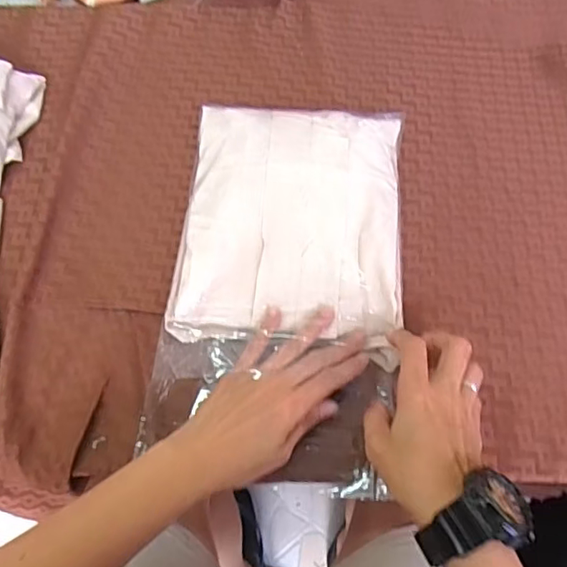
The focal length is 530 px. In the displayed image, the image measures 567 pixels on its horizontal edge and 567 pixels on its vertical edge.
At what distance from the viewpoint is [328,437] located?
44.9cm

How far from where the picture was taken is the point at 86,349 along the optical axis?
1.550 ft

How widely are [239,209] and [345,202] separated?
0.101m

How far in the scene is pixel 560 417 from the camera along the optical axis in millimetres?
455

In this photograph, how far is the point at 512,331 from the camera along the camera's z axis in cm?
48.9

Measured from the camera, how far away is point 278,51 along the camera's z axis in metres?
0.629

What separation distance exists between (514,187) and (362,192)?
172mm

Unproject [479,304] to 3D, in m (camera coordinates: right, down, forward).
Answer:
(0.183, 0.020, 0.500)

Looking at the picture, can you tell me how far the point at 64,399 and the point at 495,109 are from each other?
53.9 centimetres

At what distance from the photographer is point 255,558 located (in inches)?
36.35

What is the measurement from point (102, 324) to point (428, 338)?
0.946 ft

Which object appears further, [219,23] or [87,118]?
[219,23]

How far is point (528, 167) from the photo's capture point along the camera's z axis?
1.867 ft

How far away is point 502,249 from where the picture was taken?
52.5cm

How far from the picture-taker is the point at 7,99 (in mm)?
558

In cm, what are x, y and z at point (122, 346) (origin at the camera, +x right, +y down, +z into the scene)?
(-14.4, 5.6, 47.6)

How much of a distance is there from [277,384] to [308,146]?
0.795 feet

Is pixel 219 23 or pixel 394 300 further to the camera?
pixel 219 23

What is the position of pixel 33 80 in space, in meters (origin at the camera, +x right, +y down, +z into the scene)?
(-0.271, -0.220, 0.579)

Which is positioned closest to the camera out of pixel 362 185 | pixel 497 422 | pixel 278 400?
pixel 278 400

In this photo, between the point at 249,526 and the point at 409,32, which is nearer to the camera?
the point at 409,32

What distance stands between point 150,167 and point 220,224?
123 mm

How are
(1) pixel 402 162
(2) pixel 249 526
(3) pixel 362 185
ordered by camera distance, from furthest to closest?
(2) pixel 249 526, (1) pixel 402 162, (3) pixel 362 185
